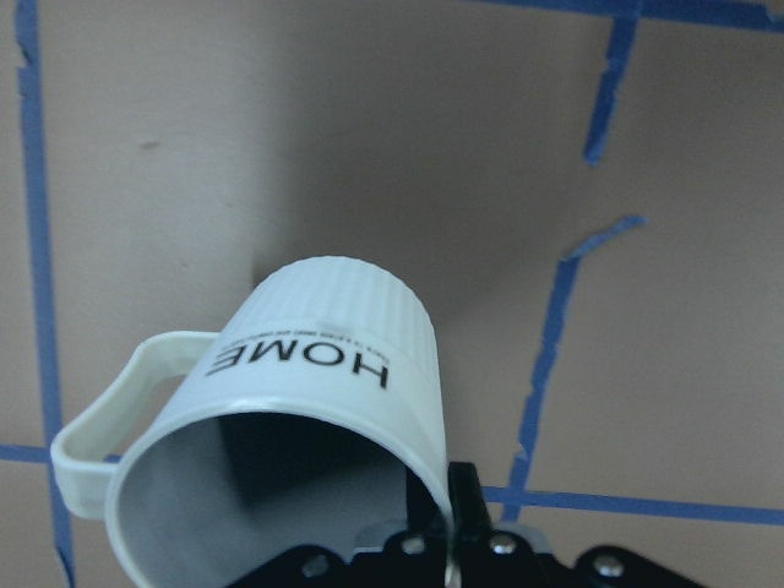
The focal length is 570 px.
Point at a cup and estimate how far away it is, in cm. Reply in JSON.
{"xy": [265, 404], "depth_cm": 12.0}
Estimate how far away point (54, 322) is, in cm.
27.3
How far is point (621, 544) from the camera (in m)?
0.310
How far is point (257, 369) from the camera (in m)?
0.131
